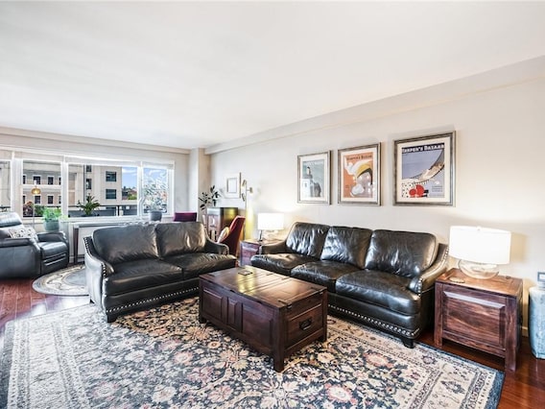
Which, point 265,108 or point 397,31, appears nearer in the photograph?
point 397,31

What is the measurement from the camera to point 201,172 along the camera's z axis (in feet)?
23.3

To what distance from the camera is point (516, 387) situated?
1984 millimetres

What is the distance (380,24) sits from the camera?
206cm

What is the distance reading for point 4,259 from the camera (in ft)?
14.7

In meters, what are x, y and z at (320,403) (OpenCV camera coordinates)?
(0.31, 1.28, 1.83)

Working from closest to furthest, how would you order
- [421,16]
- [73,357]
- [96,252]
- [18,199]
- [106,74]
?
1. [421,16]
2. [73,357]
3. [106,74]
4. [96,252]
5. [18,199]

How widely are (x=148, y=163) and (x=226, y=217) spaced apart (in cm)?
262

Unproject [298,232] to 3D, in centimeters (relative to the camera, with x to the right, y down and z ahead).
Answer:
(41, 44, 443)

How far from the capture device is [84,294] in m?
3.89

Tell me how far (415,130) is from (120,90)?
11.7ft

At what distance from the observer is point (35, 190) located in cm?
570

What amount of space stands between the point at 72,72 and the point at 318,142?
10.7ft

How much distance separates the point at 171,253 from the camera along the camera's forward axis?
13.7 feet

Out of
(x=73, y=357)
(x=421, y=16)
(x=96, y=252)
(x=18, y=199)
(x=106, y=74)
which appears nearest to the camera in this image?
(x=421, y=16)

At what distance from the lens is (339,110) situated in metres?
4.13

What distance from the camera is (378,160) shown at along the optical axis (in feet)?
12.4

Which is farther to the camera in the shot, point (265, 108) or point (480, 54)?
point (265, 108)

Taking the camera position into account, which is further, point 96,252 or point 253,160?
point 253,160

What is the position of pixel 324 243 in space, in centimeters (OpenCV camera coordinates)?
(75, 55, 405)

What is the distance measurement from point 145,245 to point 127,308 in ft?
3.46

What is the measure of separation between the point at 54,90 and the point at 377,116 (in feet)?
13.1

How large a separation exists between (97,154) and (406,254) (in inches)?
247
